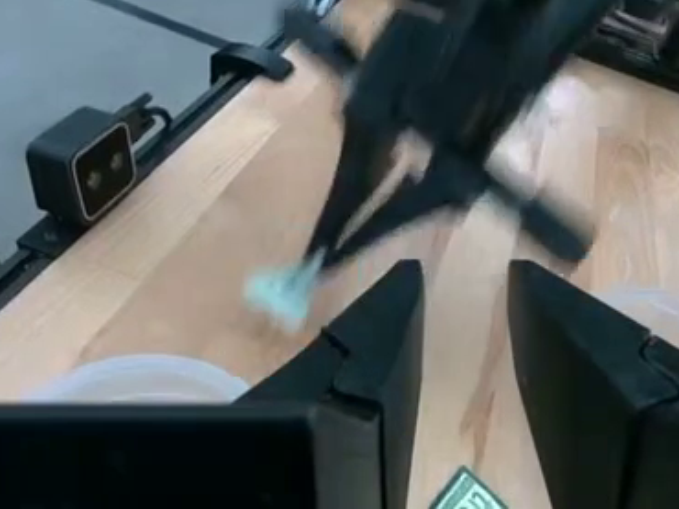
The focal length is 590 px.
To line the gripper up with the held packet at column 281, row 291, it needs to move 7.0 centimeters left.
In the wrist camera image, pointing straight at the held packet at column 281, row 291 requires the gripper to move down.
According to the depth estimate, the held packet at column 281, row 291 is 28.2 centimeters from the camera.
